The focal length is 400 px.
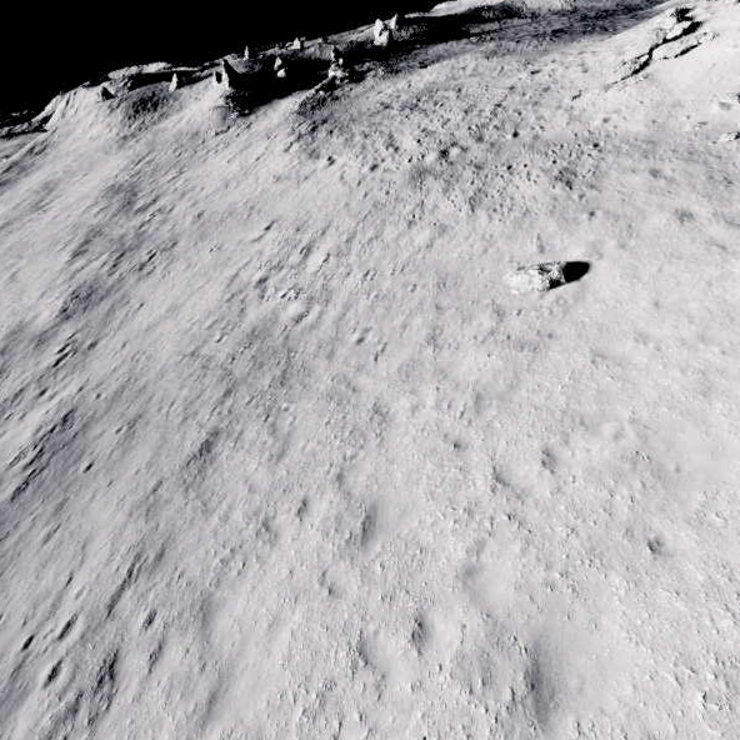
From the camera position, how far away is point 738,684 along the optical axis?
508 cm

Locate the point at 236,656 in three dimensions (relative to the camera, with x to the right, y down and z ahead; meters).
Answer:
(-2.66, 5.74, 8.20)

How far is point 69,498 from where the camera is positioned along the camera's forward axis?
13355 mm

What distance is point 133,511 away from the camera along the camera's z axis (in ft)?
40.0

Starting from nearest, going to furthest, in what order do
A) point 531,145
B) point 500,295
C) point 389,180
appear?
point 500,295
point 531,145
point 389,180

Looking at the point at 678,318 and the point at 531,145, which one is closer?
the point at 678,318

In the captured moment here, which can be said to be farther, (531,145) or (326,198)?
(326,198)

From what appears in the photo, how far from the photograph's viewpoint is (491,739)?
574 cm

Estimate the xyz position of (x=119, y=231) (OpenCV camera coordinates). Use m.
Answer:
(-19.47, -10.78, 31.25)

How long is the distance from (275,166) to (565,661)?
1333 inches

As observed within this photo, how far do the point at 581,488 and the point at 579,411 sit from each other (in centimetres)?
190

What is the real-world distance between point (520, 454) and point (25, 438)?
61.7 feet

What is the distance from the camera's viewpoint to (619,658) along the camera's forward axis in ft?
18.9

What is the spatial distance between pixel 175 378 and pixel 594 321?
1539cm

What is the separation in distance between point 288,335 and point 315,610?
10.4 meters

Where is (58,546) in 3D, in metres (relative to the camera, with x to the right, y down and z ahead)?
(-9.13, 5.17, 12.02)

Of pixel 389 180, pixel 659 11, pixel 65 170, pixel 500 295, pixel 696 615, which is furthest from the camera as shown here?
pixel 65 170

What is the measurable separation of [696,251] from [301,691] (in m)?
14.1

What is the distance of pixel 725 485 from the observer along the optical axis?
264 inches

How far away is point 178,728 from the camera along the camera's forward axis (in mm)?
7655

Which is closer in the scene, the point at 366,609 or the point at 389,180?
the point at 366,609

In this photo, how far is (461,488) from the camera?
28.7 ft

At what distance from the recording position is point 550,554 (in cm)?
710
